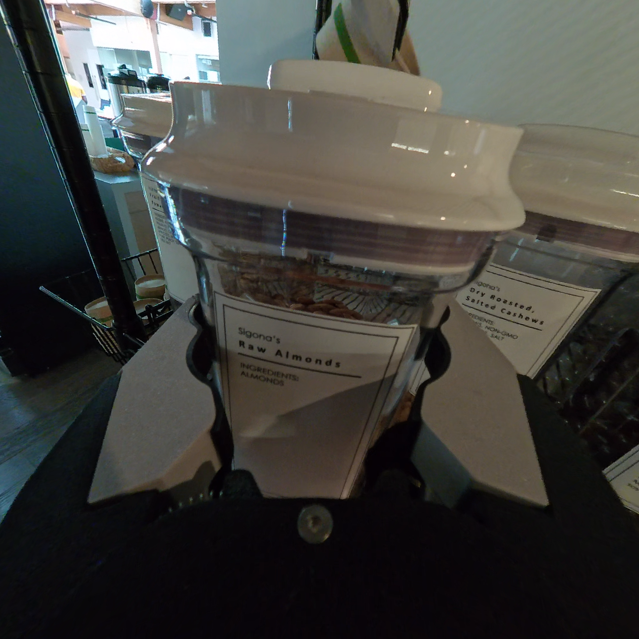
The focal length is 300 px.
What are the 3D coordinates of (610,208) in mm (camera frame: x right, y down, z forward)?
(116, -44, 118)

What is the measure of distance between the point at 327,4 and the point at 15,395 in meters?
2.40

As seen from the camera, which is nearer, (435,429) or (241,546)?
(241,546)

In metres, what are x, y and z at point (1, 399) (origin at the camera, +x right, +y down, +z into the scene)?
(-1.845, 0.464, 1.712)

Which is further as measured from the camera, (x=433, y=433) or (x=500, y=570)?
(x=433, y=433)

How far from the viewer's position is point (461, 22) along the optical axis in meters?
0.43

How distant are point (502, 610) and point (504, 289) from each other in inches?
5.78

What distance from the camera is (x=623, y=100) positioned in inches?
15.11

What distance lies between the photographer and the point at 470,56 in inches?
17.26

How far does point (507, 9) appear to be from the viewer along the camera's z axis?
1.311ft

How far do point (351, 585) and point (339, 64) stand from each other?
128 millimetres

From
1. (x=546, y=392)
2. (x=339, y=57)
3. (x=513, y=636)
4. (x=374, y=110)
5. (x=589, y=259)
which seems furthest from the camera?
(x=546, y=392)

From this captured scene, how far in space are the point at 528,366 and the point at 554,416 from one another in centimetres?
11.7

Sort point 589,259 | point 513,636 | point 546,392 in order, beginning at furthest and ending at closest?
point 546,392
point 589,259
point 513,636

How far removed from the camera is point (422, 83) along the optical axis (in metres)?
0.10

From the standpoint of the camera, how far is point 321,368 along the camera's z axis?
3.78 inches

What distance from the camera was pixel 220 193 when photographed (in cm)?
6.7

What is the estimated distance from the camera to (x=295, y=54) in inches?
20.94

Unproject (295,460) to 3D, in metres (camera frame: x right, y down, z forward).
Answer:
(-0.010, 0.059, 0.124)

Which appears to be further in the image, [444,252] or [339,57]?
[339,57]

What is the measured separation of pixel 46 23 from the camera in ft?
0.72

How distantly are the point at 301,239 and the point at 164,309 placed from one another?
42.0cm

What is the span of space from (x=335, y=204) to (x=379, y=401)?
0.07 metres
